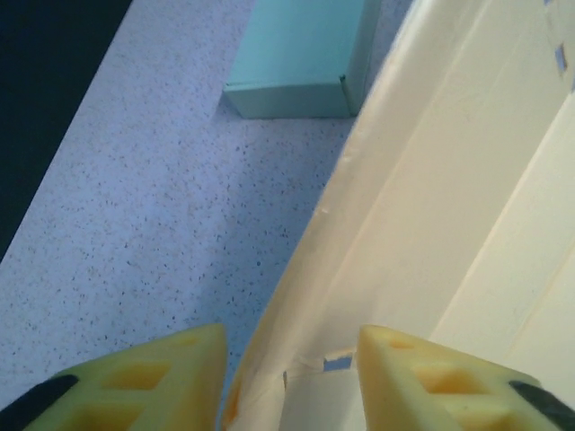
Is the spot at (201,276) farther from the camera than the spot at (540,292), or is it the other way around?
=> the spot at (201,276)
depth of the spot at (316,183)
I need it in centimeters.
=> approx. 27.0 centimetres
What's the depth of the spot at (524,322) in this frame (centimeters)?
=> approx. 18.6 centimetres
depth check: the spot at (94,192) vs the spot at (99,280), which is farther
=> the spot at (94,192)
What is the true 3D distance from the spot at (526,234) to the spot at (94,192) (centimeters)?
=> approx. 37.4 centimetres
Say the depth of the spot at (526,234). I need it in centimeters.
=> approx. 19.4 centimetres
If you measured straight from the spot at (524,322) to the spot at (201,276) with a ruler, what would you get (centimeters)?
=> approx. 21.4 centimetres
